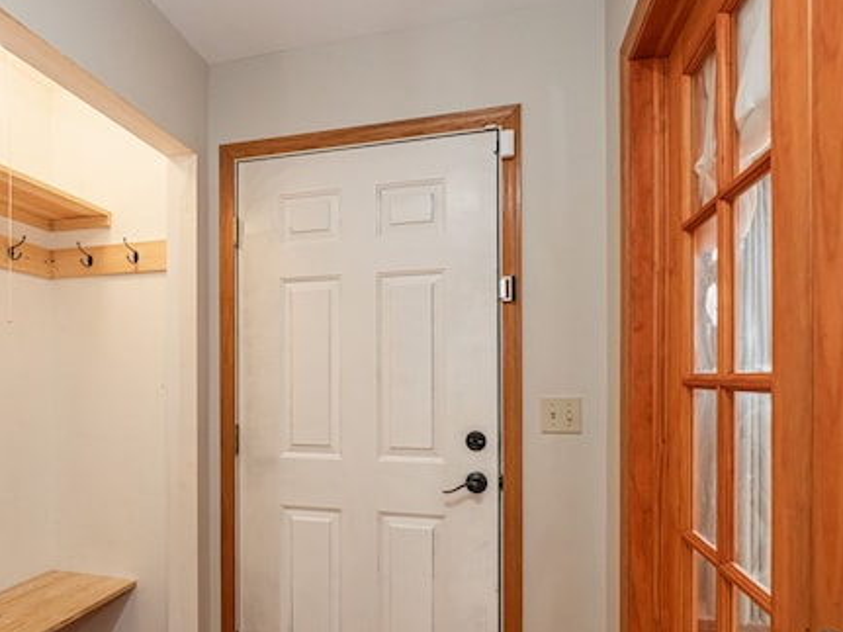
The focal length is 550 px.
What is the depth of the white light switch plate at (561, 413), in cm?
172.2
